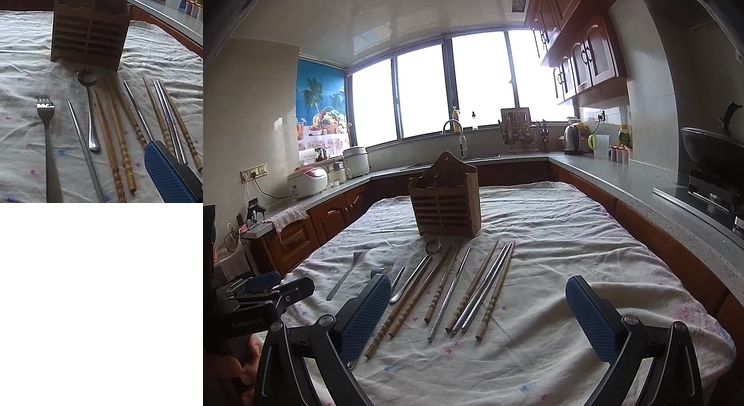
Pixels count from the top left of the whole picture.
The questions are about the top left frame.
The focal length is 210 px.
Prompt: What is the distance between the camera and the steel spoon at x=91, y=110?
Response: Around 315 mm.

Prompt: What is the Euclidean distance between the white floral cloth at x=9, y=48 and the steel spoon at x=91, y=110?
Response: Around 246 mm.

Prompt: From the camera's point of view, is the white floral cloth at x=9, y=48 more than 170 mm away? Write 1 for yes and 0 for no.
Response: 1

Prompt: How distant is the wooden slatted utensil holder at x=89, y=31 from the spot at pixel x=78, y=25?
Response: Around 24 mm.

